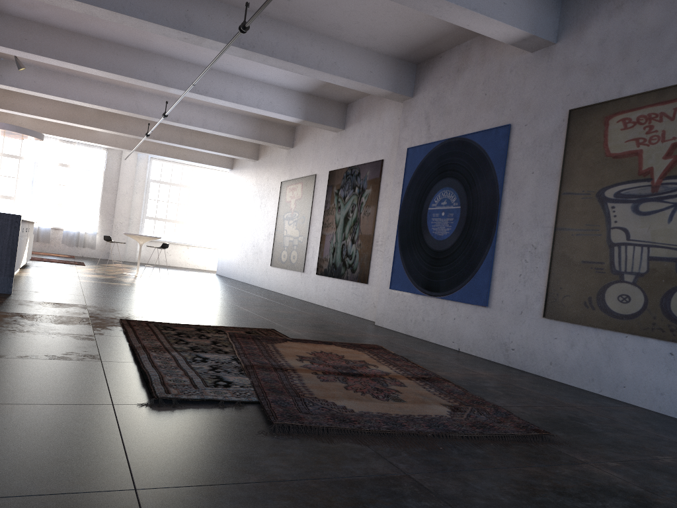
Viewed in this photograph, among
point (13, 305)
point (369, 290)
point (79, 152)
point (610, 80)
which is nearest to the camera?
point (610, 80)

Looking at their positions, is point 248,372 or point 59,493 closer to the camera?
point 59,493

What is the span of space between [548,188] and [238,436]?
4465 millimetres

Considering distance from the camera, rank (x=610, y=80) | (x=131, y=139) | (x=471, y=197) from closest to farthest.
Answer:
(x=610, y=80)
(x=471, y=197)
(x=131, y=139)

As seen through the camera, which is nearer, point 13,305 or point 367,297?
point 13,305

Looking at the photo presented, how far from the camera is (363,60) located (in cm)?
838

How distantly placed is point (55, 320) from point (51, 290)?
9.46 ft

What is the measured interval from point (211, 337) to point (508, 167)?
375 cm

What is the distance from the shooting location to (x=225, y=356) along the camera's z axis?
4.63 m

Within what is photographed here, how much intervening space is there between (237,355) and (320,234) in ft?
23.9

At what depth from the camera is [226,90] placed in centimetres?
1037

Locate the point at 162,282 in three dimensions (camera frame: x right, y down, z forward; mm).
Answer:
(-4194, 334, 12251)

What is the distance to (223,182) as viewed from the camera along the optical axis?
2206cm

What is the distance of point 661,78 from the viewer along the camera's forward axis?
503 cm

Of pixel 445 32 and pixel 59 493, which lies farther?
pixel 445 32

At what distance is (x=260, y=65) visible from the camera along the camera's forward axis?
9759 mm

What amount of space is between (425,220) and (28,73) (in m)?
8.77

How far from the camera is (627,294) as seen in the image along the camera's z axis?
5.07 metres

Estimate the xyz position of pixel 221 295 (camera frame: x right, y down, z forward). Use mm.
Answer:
(-2640, 532, 10915)

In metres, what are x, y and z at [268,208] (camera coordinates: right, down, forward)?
(-2.46, -1.51, 15.21)

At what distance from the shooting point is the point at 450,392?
4.30 m

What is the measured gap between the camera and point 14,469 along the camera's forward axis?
6.77 ft

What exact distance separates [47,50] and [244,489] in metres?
9.26
